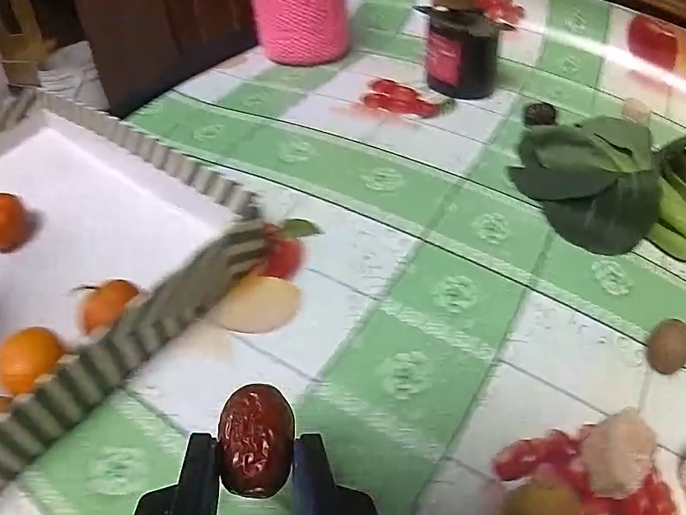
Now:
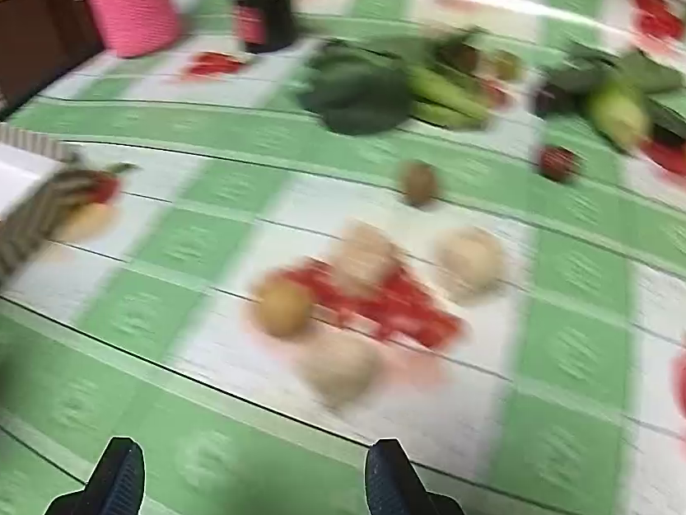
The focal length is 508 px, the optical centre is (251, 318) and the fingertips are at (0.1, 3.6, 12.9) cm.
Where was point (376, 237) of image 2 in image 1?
[647, 430]
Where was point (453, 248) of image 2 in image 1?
out of view
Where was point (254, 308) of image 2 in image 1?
[500, 498]
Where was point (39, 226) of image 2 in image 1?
[194, 301]
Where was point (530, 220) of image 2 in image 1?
out of view
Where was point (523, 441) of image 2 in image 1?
out of view
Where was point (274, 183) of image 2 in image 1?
[504, 301]
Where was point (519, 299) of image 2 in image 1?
out of view
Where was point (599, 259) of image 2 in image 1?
out of view
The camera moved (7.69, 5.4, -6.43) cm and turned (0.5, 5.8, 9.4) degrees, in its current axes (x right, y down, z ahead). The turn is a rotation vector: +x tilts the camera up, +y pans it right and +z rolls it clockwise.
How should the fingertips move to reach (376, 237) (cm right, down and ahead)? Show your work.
In image 1: (647, 430)
Lens distortion: too large to triangulate
Depth by eye ≈ 21.6 cm
Right of the camera ≈ 5.5 cm
Down from the camera ≈ -3.6 cm
Offset = (right, down, depth) - fingertips = (5.5, -3.6, 21.6) - (0.1, 3.6, 12.9) = (5.4, -7.2, 8.7) cm
Between the fingers? no
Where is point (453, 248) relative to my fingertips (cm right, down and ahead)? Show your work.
In image 1: out of view, so can't triangulate
Depth by eye ≈ 19.6 cm
Right of the camera ≈ 8.3 cm
Down from the camera ≈ -2.9 cm
Offset = (right, down, depth) - fingertips = (8.3, -2.9, 19.6) - (0.1, 3.6, 12.9) = (8.2, -6.5, 6.7) cm
Between the fingers? no
